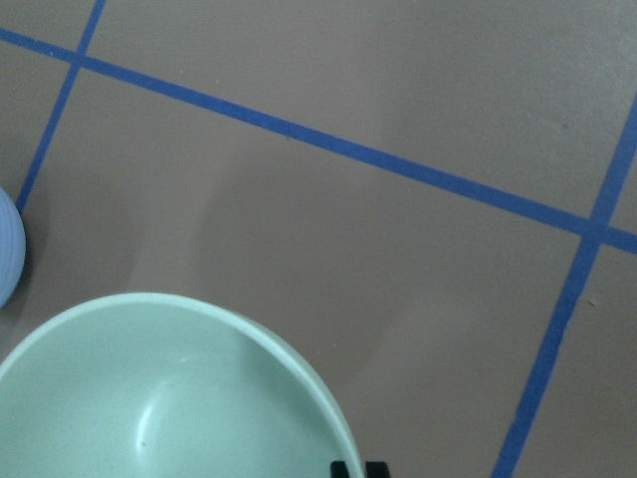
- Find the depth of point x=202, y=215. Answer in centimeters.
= 32.7
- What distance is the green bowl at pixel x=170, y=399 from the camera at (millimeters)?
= 197
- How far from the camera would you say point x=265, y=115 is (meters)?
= 0.322
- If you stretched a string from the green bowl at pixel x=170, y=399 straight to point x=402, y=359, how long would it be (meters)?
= 0.141
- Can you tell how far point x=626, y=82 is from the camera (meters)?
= 0.263
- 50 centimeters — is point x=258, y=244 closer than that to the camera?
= yes
